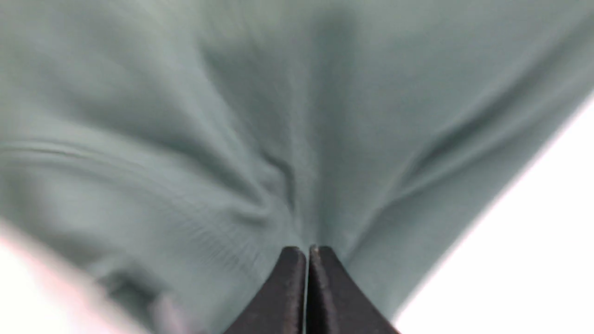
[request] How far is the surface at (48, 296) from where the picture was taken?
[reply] about 185 mm
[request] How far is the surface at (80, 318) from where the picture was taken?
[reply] about 186 mm
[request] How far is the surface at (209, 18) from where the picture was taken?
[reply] about 155 mm
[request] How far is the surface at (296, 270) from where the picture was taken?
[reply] about 98 mm
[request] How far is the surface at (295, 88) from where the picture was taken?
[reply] about 160 mm
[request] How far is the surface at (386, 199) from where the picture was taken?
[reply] about 174 mm
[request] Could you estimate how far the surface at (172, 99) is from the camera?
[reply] about 152 mm
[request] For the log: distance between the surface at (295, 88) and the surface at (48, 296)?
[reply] about 142 mm
